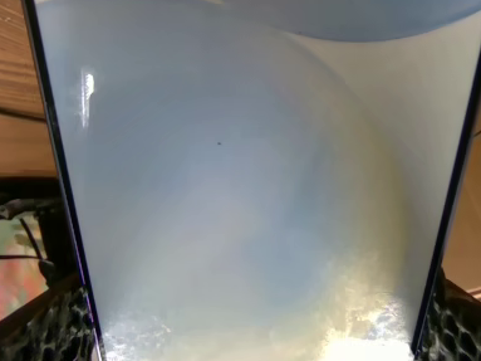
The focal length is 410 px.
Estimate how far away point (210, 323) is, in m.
0.090
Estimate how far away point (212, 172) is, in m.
0.076
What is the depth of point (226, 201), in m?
0.079
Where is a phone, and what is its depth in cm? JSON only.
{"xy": [263, 50], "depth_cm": 6.7}
